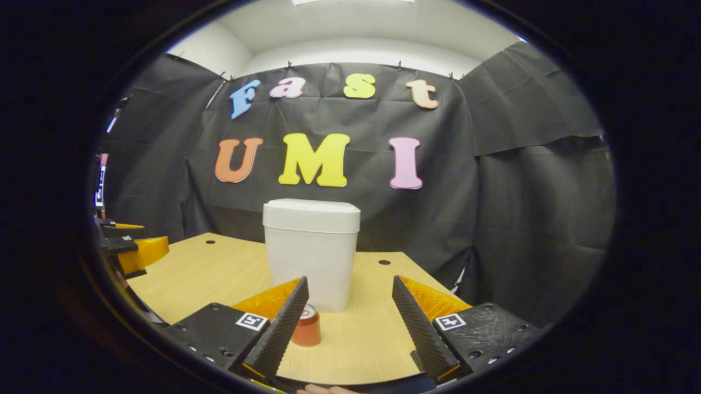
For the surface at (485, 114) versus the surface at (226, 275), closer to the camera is the surface at (226, 275).
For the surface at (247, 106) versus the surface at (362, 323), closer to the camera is the surface at (362, 323).
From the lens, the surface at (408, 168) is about 83 cm away.
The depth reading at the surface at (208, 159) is 81 cm.
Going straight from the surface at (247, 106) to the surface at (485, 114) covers 145 cm.
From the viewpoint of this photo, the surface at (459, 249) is 79 cm away.
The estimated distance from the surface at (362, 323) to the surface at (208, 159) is 121 cm.
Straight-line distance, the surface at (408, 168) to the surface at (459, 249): 58 cm.
